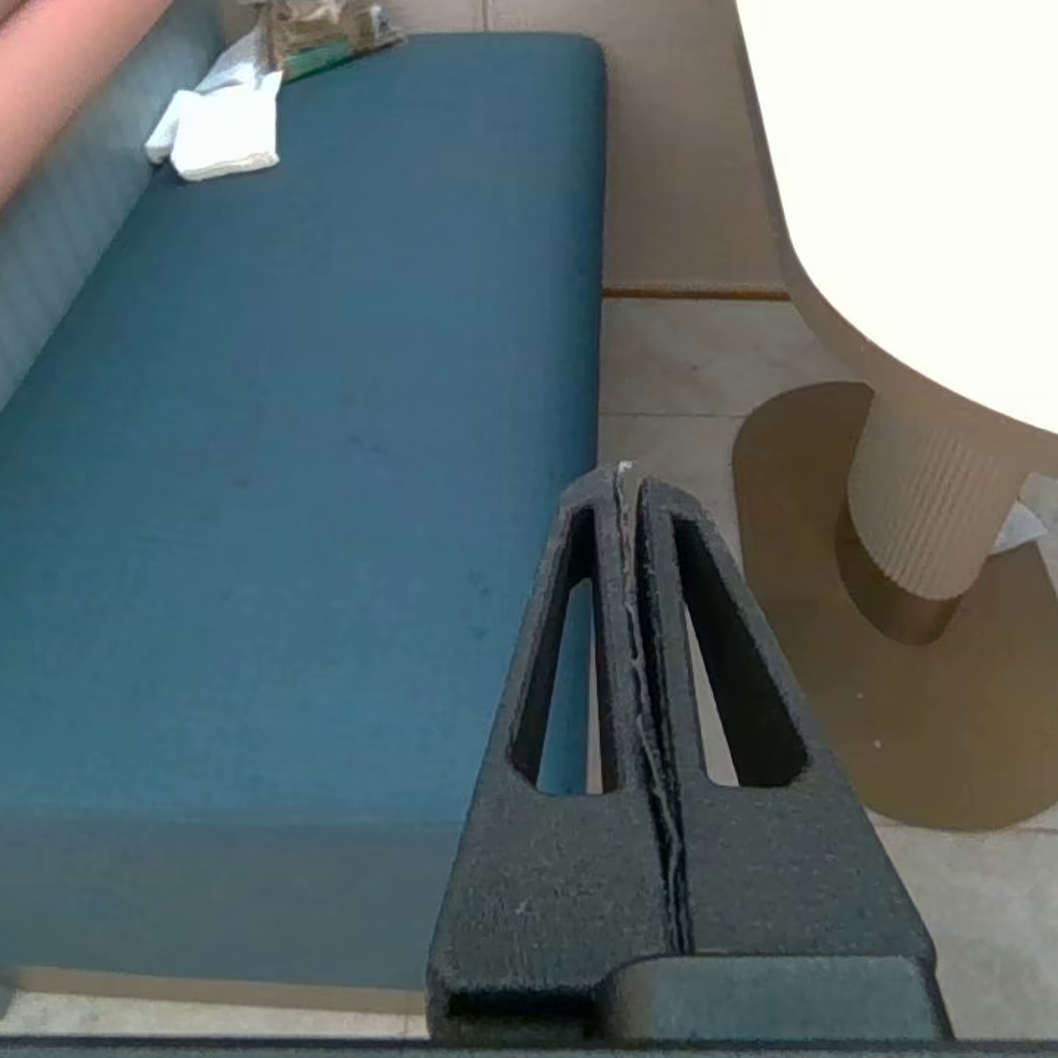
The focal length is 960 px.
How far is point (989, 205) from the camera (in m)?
0.441
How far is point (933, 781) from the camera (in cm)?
103.8
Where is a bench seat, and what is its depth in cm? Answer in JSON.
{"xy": [293, 441], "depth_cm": 73.6}
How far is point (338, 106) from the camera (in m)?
1.137
